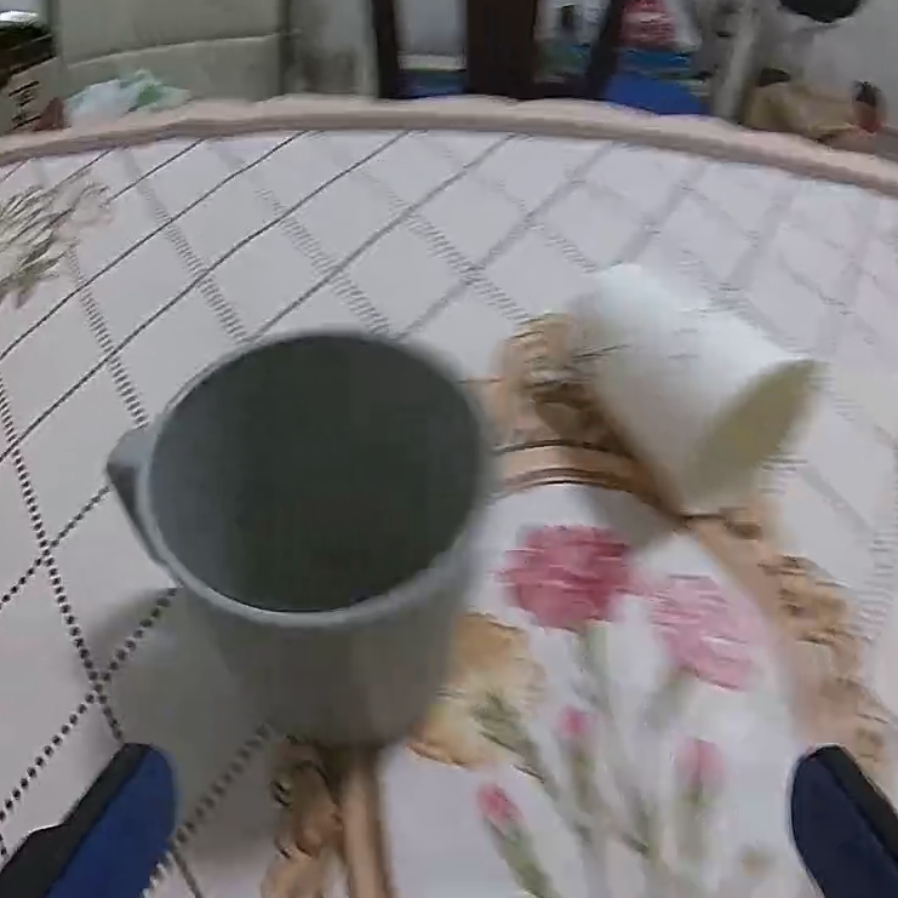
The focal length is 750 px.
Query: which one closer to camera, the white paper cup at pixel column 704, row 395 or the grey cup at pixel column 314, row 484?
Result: the grey cup
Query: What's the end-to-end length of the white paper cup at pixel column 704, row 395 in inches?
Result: 3.7 inches
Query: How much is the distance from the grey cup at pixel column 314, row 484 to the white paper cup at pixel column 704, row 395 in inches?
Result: 5.1 inches
